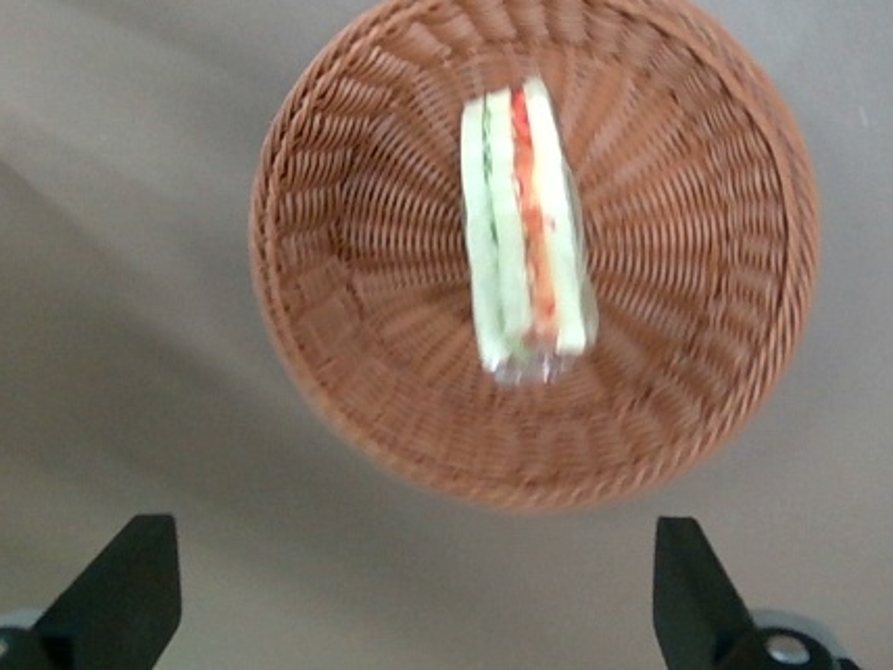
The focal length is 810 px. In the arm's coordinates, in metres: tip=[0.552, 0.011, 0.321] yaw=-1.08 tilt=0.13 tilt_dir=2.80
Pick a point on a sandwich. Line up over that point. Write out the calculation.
Sandwich: at (528, 259)
Where the gripper would land: (496, 268)
Gap right in the picture ≈ 0.015 m
Gap up in the picture ≈ 0.005 m
Picture right, in the arm's axes = (cos(yaw), sin(yaw)) = (cos(-1.08), sin(-1.08)) = (0.471, -0.882)
Picture up, in the arm's axes = (-sin(yaw), cos(yaw)) = (0.882, 0.471)
Move = gap right × picture right + gap up × picture up = 0.015 × (0.471, -0.882) + 0.005 × (0.882, 0.471) = (0.011, -0.011) m
Goal = tip + move = (0.552, 0.011) + (0.011, -0.011) = (0.563, 0.000) m
Distance to move = √(0.011² + (-0.011)²) = 0.016 m
Lined up before the move (within 0.02 m)? 0.016 < 0.02, so yes
